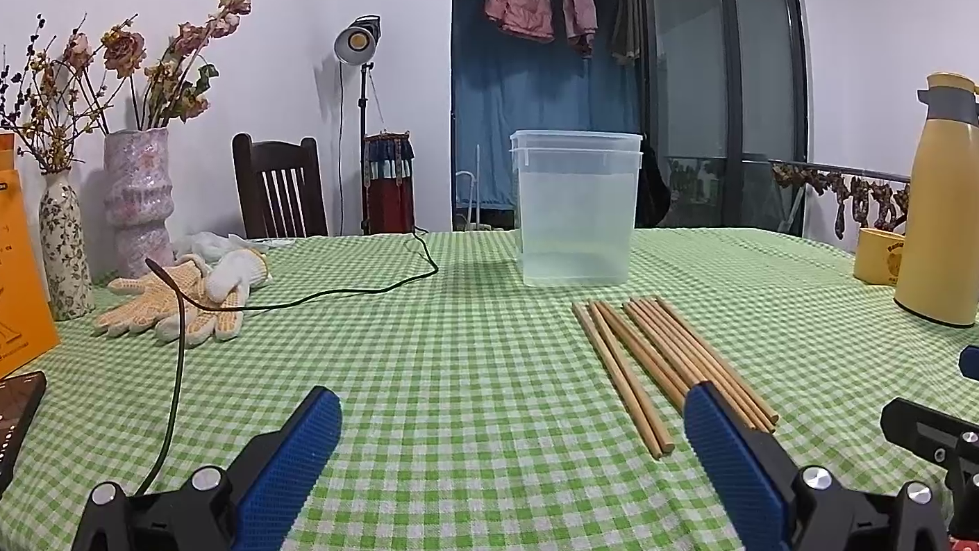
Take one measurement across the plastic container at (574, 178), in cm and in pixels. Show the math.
Real size: about 13.7 cm
Edges: (516, 208), (634, 208)
Size in the image = 634 - 516 = 118 px
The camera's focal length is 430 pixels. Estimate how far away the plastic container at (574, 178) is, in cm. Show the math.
Distance = focal length * real size / size in the image = 430 * 13.7 / 118 = 49.9 cm
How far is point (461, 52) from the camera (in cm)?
305.3
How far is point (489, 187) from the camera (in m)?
3.40
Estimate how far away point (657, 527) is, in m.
0.15
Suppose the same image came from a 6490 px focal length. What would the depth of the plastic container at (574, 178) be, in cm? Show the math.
Distance = focal length * real size / size in the image = 6490 * 13.7 / 118 = 753.5 cm
